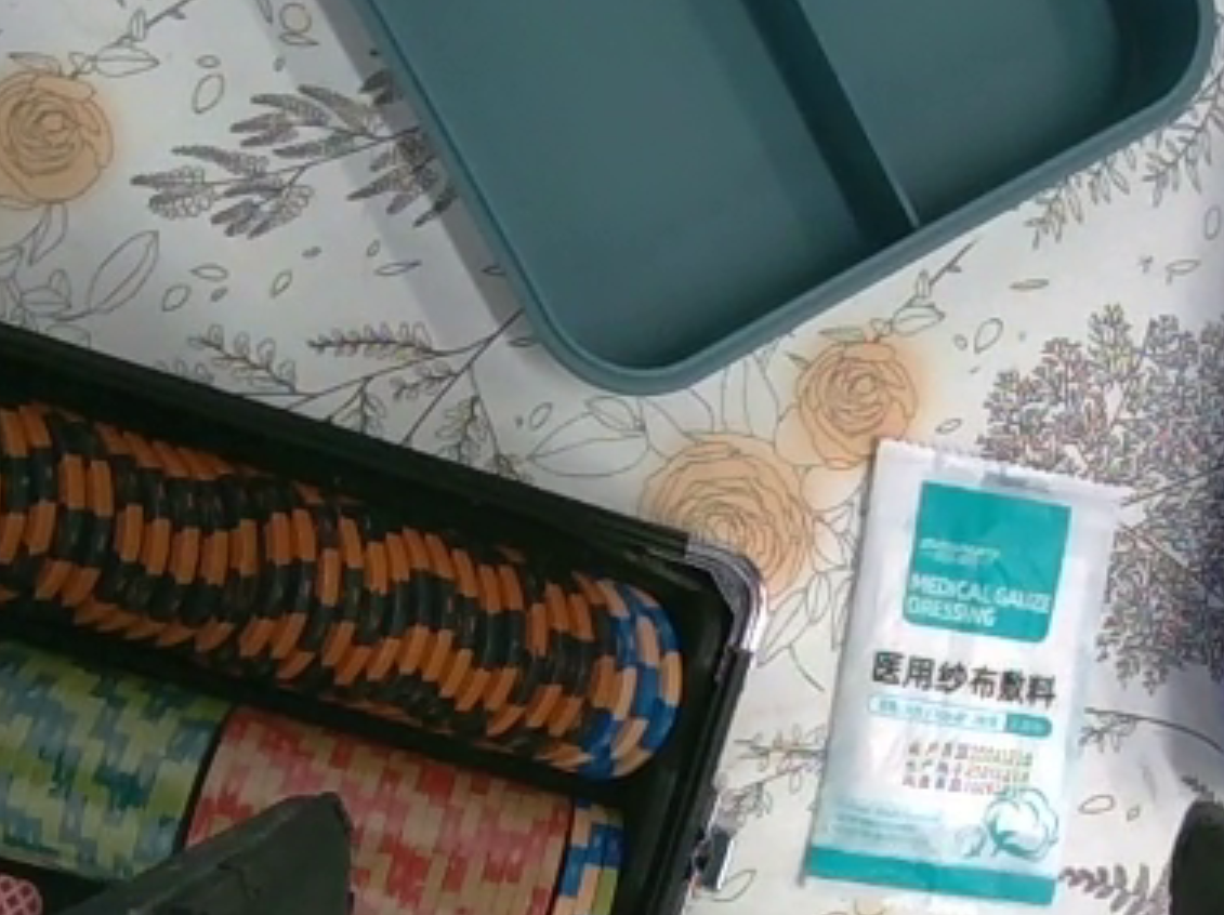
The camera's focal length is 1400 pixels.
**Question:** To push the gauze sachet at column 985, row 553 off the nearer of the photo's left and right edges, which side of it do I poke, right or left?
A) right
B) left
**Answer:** B) left

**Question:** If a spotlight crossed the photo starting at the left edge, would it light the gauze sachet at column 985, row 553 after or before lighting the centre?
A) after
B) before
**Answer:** A) after

